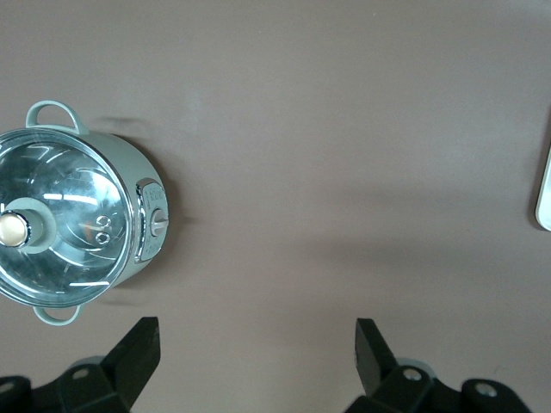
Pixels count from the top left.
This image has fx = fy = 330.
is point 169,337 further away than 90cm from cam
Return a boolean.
false
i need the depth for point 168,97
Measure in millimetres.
538mm
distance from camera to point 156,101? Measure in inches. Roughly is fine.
21in
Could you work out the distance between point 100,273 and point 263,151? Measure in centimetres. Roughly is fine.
31cm
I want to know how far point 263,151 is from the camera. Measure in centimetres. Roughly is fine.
54cm
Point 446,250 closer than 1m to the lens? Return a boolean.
true
